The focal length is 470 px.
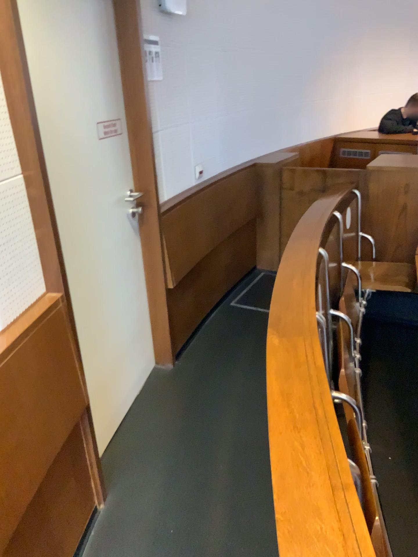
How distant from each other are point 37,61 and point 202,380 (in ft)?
5.51

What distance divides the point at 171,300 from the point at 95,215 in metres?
0.84

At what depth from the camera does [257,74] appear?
3535mm

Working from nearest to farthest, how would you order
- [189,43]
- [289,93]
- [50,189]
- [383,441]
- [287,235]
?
[50,189]
[383,441]
[189,43]
[287,235]
[289,93]

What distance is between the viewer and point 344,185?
3229mm

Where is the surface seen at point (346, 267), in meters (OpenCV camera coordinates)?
(0.72, -0.03, 2.45)

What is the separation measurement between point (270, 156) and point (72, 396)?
296 cm

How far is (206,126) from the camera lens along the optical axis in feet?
9.75

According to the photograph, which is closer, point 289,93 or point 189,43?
point 189,43

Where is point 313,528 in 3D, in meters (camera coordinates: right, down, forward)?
(0.17, 0.42, 0.77)

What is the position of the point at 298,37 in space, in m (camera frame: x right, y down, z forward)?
(0.78, -2.03, 4.03)

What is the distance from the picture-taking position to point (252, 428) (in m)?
2.13

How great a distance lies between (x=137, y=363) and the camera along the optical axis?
2404 millimetres

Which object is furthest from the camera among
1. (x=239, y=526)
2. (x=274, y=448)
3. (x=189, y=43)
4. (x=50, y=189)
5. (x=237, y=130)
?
(x=237, y=130)

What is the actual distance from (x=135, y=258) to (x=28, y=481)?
4.11ft

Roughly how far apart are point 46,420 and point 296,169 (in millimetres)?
2799

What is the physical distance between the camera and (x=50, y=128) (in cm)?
153

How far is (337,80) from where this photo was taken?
4.88 metres

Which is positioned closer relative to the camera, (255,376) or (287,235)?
(255,376)

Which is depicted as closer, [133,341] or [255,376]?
[133,341]

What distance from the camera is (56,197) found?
162 centimetres

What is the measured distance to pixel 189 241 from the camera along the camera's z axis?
2.73 meters

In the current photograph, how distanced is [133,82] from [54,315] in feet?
3.72
